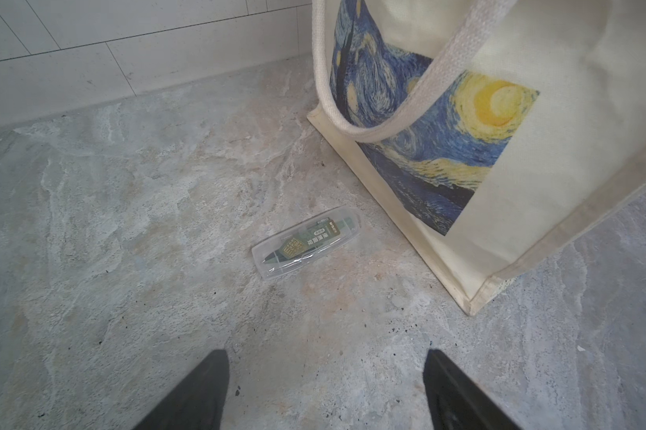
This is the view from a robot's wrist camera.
hmm, the canvas bag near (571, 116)... left of my hand or right?
right
How far in front of the tool tip does the canvas bag sit along the approach axis, ignoring sideways offset? Measure in inches.
3.4in
